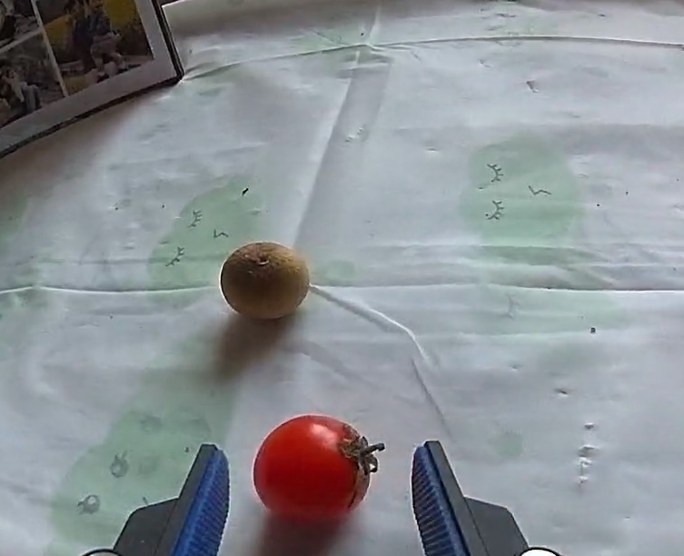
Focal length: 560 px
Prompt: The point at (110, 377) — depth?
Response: 0.180 meters

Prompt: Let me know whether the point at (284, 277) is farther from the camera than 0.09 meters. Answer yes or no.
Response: yes

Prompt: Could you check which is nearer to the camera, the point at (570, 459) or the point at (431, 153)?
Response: the point at (570, 459)

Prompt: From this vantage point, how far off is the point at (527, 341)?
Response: 0.155 meters

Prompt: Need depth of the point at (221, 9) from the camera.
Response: 0.396 meters

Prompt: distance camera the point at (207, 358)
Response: 0.177 meters

